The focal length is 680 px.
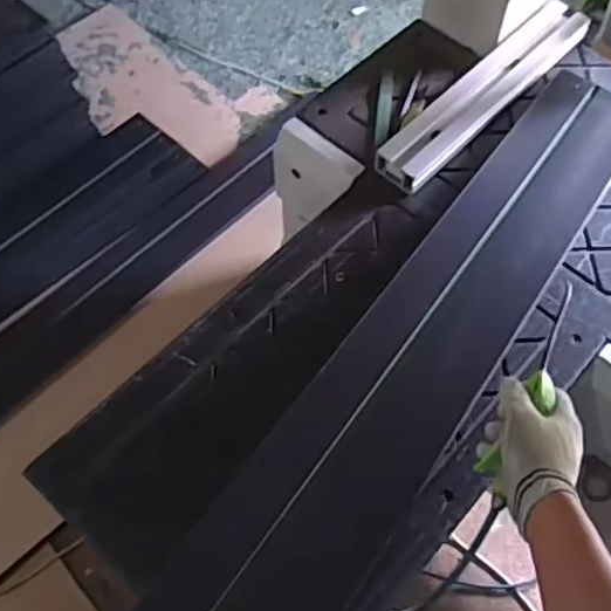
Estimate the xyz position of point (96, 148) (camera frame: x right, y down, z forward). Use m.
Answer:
(-0.519, -0.394, 1.791)

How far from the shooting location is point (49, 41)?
160.4 cm

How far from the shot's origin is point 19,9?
5.180ft

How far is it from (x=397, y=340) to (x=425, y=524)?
0.679ft

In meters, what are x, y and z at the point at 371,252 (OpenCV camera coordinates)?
(0.094, -0.069, 0.916)

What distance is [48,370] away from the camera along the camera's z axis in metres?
1.640

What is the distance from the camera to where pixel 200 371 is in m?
0.828

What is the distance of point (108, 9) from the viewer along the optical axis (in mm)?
2258

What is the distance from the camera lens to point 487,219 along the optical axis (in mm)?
874

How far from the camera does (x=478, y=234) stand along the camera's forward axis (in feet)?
2.821

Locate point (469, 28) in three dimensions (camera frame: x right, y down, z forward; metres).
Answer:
(0.262, -0.428, 1.063)

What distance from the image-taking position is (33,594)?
1.421 m

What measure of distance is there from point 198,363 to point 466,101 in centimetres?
55.2

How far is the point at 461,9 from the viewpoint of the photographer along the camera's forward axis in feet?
3.459
